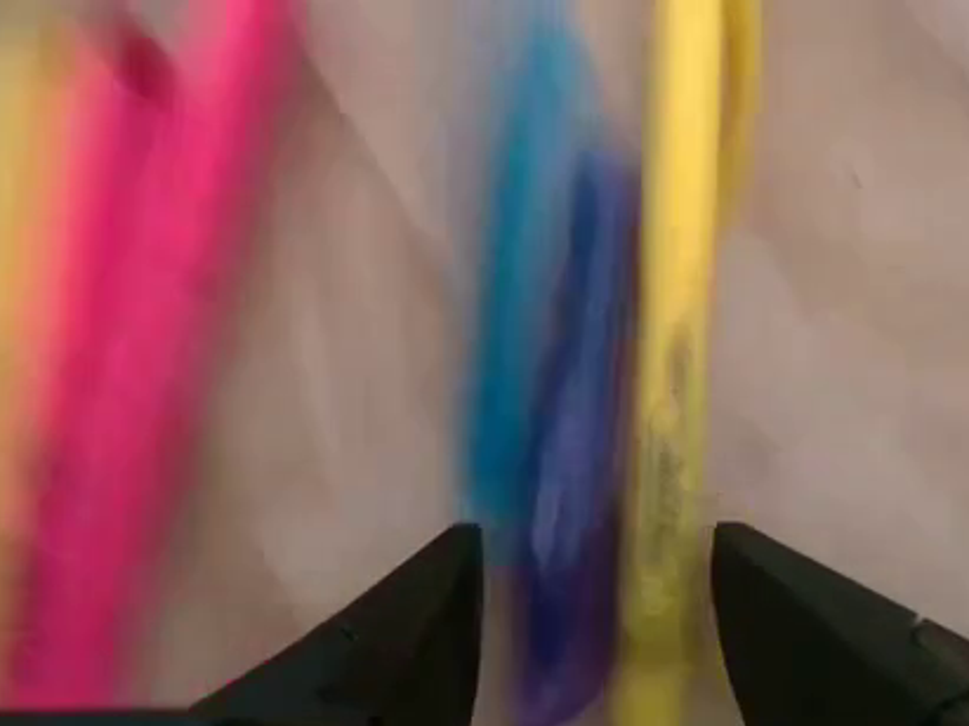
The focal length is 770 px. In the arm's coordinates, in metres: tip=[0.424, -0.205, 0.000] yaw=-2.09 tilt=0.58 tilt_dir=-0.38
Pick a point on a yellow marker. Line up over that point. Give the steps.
Yellow marker: pixel (670, 404)
Spot straight below the gripper: (604, 564)
Gap right in the picture ≈ 0.010 m
Gap up in the picture ≈ 0.022 m
Picture right, in the arm's axes = (cos(yaw), sin(yaw)) = (cos(-2.09), sin(-2.09)) = (-0.496, -0.868)
Picture up, in the arm's axes = (-sin(yaw), cos(yaw)) = (0.868, -0.496)
Move = gap right × picture right + gap up × picture up = 0.010 × (-0.496, -0.868) + 0.022 × (0.868, -0.496) = (0.014, -0.020) m
New position = tip + move = (0.424, -0.205) + (0.014, -0.020) = (0.438, -0.225) m
Distance to move = √(0.014² + (-0.020)²) = 0.024 m
Lined up before moving (within 0.02 m)? 0.024 ≥ 0.02, so no
